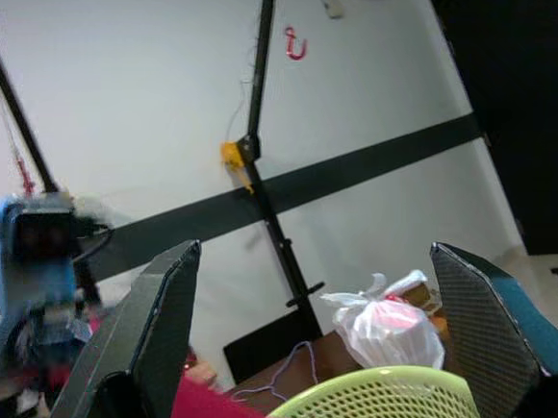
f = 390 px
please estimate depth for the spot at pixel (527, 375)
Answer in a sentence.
The distance between the lens and the spot at pixel (527, 375) is 6.6 centimetres.
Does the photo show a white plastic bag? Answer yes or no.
Yes
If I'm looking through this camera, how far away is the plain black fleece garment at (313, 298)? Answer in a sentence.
There isn't a plain black fleece garment in this view.
